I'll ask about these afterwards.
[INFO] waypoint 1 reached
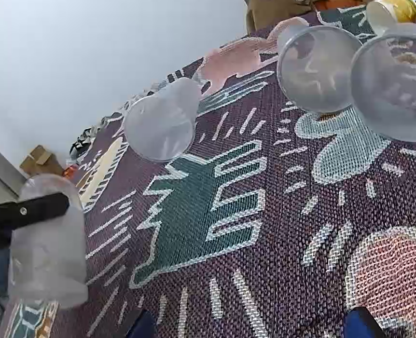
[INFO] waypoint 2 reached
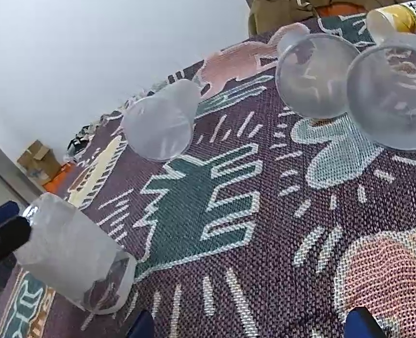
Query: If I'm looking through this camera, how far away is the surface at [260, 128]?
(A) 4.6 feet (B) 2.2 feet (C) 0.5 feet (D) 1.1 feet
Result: D
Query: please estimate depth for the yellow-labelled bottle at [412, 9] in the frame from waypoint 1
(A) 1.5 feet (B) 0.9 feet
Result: B
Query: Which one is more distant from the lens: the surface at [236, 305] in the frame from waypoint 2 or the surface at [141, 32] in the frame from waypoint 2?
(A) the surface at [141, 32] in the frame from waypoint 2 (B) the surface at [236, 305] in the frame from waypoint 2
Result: A
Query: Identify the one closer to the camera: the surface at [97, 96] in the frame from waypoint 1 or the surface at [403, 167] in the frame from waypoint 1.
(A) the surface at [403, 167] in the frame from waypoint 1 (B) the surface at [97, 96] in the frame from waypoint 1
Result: A
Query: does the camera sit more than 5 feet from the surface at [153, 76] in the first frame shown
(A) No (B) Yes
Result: B
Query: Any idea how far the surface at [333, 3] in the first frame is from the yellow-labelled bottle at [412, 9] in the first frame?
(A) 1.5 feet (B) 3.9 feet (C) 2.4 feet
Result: C
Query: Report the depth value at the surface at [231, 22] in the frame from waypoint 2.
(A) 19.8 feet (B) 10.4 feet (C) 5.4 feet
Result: C
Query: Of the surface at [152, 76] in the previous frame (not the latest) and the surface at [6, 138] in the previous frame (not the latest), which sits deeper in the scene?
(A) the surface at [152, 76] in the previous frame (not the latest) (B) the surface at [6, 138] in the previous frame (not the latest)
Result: B
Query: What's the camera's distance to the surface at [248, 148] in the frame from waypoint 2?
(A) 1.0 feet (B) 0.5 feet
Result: A
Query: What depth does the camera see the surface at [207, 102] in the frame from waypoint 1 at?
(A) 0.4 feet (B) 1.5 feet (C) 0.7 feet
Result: B
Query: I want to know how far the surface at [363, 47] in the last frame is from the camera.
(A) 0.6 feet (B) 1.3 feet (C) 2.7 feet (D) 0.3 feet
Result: B
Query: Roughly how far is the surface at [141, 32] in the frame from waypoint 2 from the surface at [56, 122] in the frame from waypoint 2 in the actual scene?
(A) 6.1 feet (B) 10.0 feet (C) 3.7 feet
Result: C
